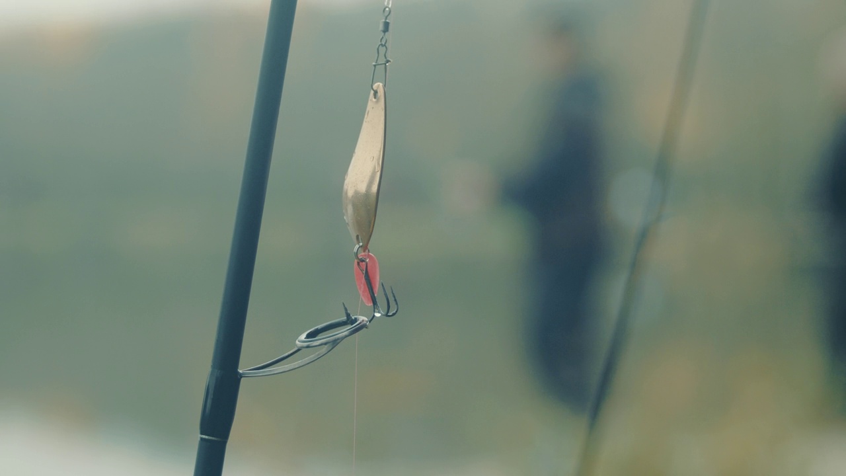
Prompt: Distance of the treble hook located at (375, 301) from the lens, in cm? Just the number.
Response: 26.5

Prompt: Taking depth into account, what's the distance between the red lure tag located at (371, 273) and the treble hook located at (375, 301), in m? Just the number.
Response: 0.011

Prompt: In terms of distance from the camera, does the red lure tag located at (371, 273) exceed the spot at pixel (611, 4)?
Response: no

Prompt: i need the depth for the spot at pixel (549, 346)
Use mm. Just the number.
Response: 405

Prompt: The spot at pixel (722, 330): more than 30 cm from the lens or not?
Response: yes

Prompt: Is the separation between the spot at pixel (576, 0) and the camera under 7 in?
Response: no

